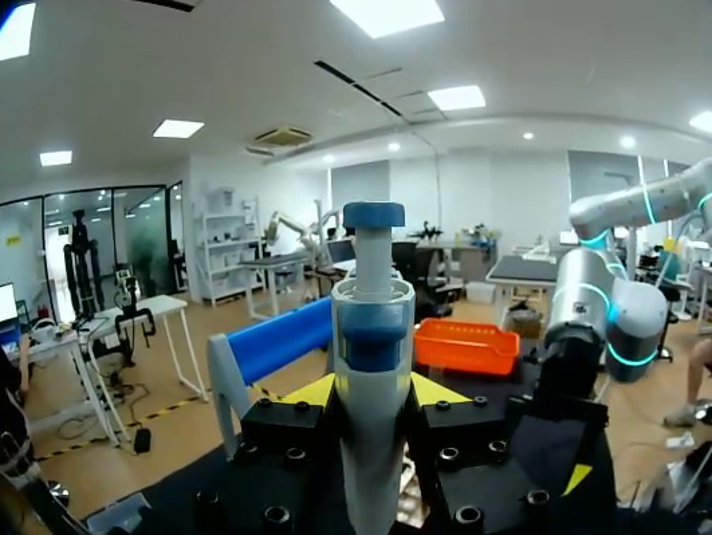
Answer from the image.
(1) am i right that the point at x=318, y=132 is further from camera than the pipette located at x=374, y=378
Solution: yes
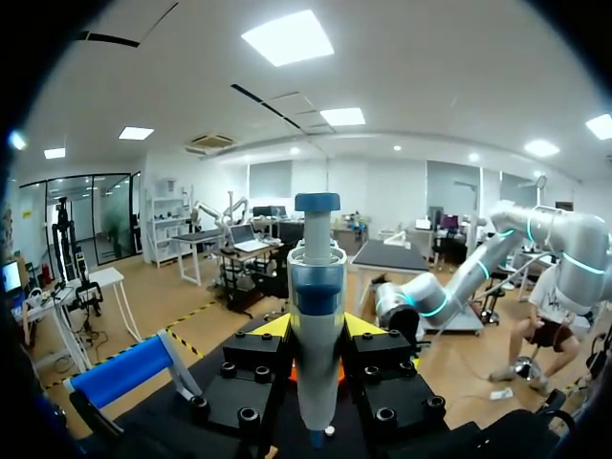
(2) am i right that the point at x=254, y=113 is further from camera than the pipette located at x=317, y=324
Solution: yes
